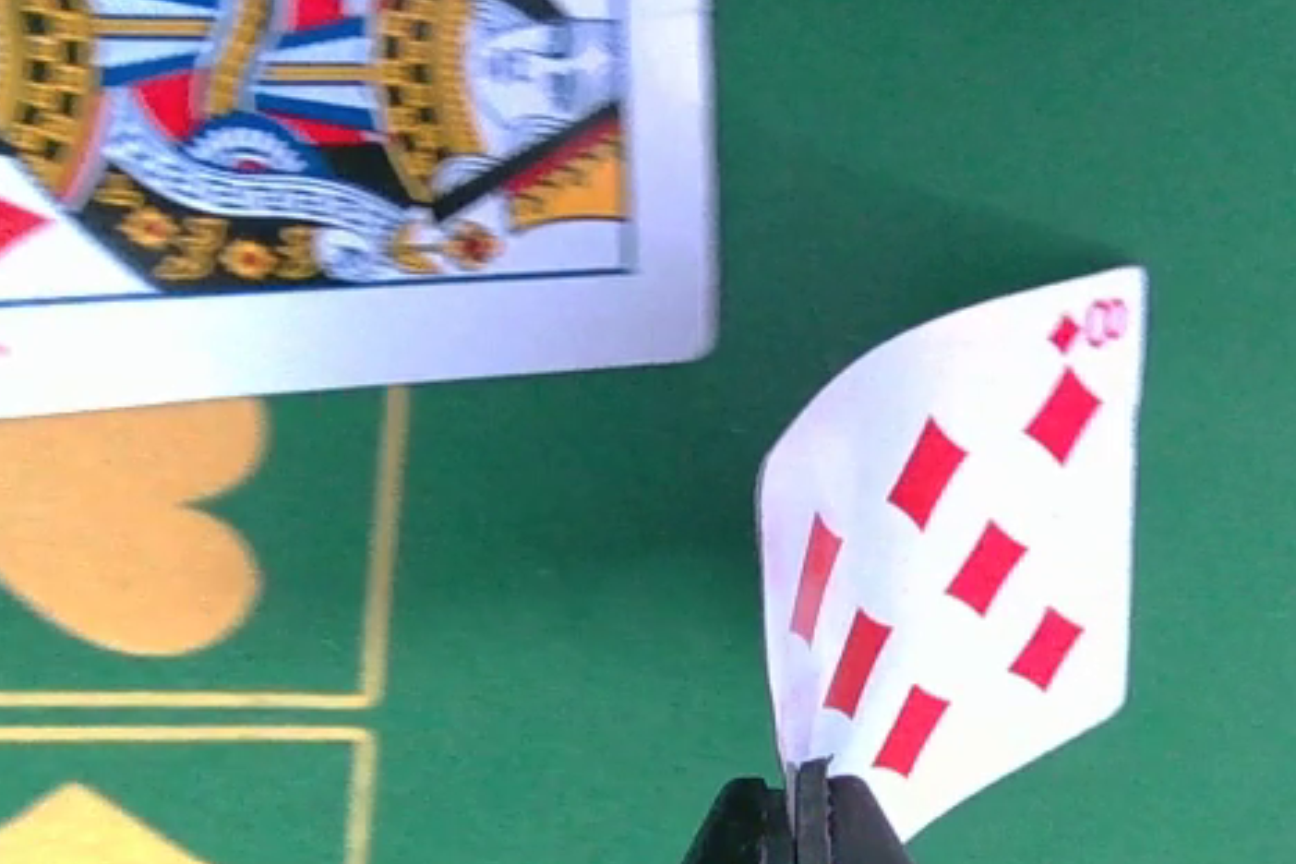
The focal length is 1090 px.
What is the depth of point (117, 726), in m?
0.108
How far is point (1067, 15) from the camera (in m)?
0.122
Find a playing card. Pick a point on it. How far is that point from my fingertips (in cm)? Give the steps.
Where the fingertips would meet: pixel (796, 839), depth: about 9.6 cm
Playing card: pixel (948, 491), depth: about 12.3 cm
Forward = object depth - fingertip depth = 12.3 - 9.6 = 2.7 cm
Right of the fingertips: about 1.7 cm
Down from the fingertips: about -3.0 cm
Distance = sqrt(forward^2 + right^2 + down^2) = sqrt(2.7^2 + 1.7^2 + (-3.0)^2) = 4.4 cm
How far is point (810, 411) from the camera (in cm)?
11.7
